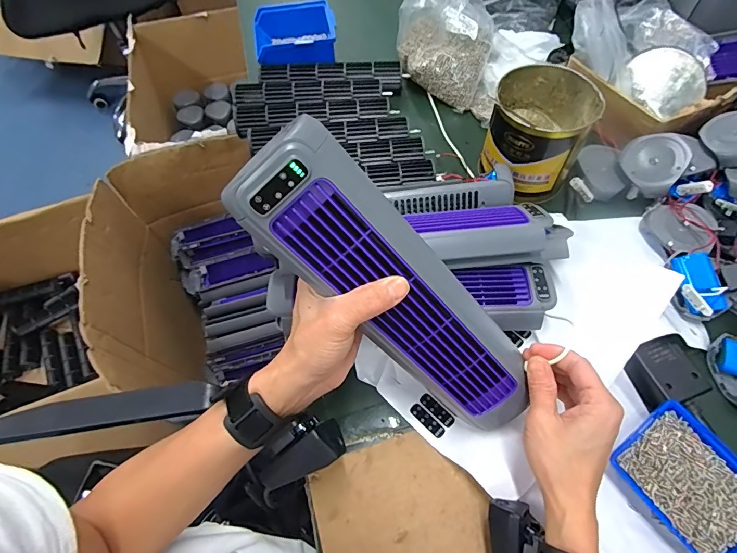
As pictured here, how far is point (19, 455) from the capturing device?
63.2cm

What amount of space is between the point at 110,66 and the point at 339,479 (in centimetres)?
173.5

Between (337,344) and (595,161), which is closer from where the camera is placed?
(337,344)

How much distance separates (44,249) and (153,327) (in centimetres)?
49.3

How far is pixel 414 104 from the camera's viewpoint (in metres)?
0.664

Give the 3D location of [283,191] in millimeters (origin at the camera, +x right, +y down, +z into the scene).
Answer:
(-51, -52, 257)

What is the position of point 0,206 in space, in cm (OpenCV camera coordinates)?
(-127.3, -24.1, 149.1)

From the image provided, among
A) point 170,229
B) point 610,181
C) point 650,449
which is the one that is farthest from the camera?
point 170,229

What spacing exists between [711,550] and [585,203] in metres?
0.388

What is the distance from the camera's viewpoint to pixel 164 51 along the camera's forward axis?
1.122 metres

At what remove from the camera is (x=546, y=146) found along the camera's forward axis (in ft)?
1.606

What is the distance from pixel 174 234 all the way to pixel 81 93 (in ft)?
3.129

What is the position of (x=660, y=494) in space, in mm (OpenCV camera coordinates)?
(254, 190, 354)

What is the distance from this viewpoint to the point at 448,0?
1.851 ft

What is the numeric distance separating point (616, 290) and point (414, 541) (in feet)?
1.071

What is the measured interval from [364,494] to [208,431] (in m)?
0.162

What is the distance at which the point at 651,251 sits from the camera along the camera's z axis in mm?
497

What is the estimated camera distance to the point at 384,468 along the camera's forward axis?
1.316 ft

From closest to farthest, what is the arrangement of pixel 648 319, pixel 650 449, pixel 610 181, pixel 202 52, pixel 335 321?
1. pixel 335 321
2. pixel 650 449
3. pixel 648 319
4. pixel 610 181
5. pixel 202 52

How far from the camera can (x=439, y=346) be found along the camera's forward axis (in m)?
0.333

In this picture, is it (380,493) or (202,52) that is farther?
(202,52)

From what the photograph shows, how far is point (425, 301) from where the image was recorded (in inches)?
12.44

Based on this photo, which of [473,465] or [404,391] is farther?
[404,391]
